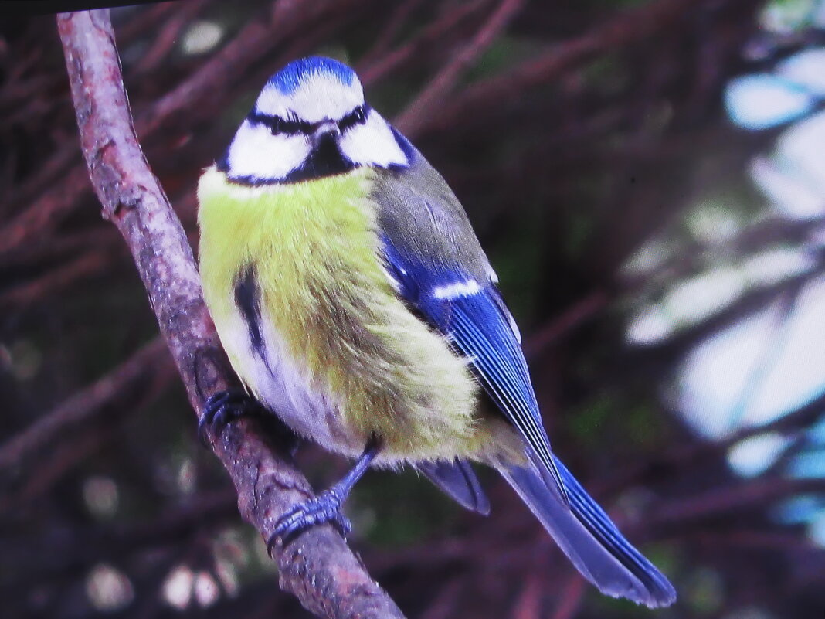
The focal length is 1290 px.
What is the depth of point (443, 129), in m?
0.250
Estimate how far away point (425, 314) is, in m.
0.217
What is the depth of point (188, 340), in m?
0.219
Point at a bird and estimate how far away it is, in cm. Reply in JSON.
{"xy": [378, 320], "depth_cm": 20.9}
